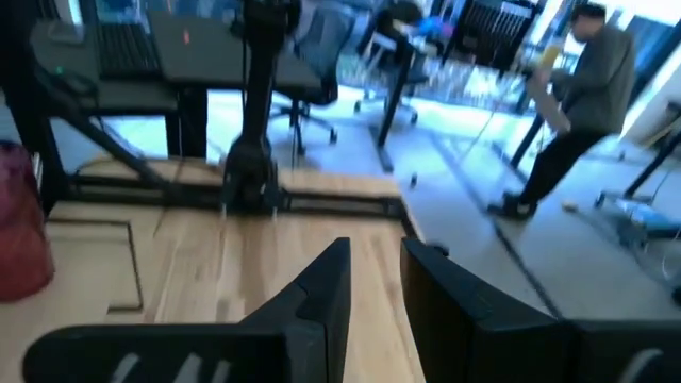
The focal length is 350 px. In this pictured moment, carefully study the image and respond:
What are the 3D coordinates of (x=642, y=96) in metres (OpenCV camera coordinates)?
(3.888, -1.277, 4.513)

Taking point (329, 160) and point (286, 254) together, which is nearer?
point (286, 254)

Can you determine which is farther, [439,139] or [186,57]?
[439,139]

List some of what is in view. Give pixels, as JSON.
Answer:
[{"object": "wheeled office chair", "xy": [318, 64]}]

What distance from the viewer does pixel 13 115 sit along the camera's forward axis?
1.762 feet

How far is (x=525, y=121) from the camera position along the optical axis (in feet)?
13.899

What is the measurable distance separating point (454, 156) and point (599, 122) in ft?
4.352

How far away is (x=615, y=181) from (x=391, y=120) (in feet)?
8.782

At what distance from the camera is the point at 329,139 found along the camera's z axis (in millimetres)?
2995

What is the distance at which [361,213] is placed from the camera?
0.851 m

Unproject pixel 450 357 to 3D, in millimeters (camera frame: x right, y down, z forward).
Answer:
(21, 33, 69)

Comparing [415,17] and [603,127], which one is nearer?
[603,127]

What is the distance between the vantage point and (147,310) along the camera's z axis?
1.776 feet

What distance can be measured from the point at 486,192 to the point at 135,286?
281.7 centimetres

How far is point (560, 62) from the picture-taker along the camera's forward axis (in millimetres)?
2721

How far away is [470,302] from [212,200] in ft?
2.479

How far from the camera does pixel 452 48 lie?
89.51 inches

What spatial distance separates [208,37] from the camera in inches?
47.43
